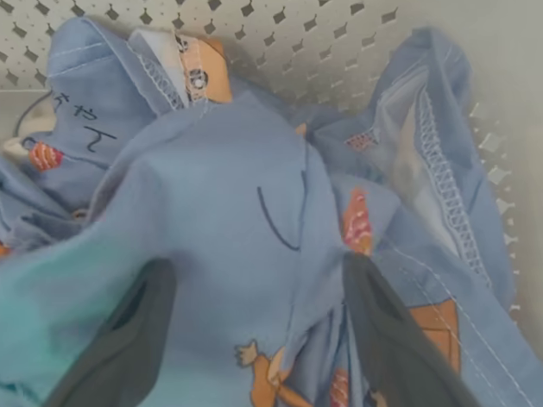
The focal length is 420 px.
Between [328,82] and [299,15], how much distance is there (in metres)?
0.043

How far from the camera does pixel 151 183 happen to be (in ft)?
0.303

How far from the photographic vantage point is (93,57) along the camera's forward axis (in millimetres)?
166

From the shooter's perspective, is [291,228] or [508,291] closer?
[291,228]

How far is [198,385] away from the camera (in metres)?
0.104

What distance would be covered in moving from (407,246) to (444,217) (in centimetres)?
1.7

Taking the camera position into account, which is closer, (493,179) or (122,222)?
(122,222)

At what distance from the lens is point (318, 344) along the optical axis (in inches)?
4.96

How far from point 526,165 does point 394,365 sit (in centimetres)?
10.8

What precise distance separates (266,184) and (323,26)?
9.4 cm

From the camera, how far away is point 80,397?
0.066 m

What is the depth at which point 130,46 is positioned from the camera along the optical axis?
16.7 cm

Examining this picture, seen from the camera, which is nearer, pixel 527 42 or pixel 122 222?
pixel 122 222

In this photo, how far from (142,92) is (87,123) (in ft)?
0.079

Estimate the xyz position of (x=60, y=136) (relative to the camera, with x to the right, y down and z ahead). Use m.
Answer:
(-0.079, -0.025, 0.158)

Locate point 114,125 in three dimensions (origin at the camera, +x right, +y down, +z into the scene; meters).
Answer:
(-0.059, -0.029, 0.158)

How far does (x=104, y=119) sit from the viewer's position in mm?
159

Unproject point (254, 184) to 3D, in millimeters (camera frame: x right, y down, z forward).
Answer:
(-4, -4, 98)

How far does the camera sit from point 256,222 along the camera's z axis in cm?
9.9

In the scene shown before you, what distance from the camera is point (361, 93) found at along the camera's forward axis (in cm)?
19.7

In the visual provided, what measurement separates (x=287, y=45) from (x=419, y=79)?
58 millimetres
